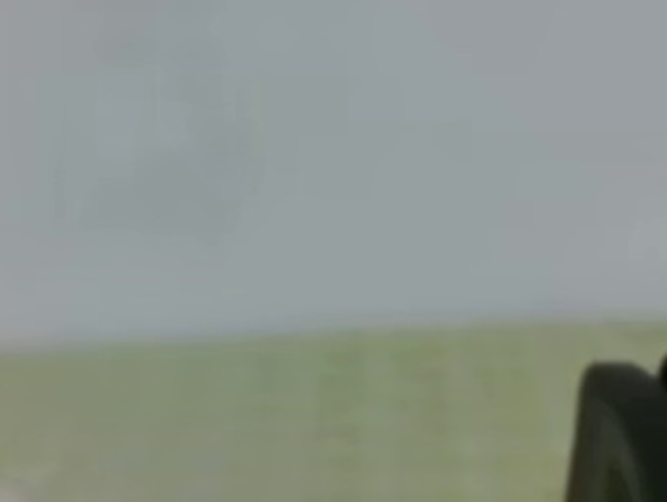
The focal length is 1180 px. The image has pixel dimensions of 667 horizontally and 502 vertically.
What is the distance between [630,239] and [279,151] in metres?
0.231

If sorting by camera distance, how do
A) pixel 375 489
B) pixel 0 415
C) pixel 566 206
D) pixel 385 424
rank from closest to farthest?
pixel 375 489, pixel 385 424, pixel 0 415, pixel 566 206

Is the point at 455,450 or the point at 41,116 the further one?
the point at 41,116

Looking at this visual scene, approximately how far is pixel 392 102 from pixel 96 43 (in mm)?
199

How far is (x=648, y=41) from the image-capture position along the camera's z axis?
2.439ft

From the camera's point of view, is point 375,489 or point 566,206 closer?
point 375,489

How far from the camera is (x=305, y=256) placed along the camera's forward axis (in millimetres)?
809

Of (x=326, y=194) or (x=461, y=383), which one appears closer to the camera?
(x=461, y=383)

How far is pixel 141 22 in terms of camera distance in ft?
2.500

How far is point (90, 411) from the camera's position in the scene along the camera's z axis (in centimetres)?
71.5

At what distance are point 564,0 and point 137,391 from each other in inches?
13.98

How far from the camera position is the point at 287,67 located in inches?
30.05

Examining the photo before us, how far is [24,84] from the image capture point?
78.4cm

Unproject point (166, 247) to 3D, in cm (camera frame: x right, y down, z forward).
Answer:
(-11.5, -0.2, 81.6)

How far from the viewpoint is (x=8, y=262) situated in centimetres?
83.0

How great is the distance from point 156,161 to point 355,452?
0.864ft

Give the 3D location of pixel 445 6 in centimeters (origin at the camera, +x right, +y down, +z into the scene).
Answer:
(6.9, -15.1, 74.1)

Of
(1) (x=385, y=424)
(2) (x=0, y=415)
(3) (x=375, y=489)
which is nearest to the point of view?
(3) (x=375, y=489)

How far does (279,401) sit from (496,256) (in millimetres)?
186

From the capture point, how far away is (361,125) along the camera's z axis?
0.773 meters

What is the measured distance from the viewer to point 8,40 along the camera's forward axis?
77.3cm

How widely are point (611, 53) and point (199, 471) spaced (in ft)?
1.170

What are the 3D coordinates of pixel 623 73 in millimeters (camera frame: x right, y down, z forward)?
(176, -109, 751)
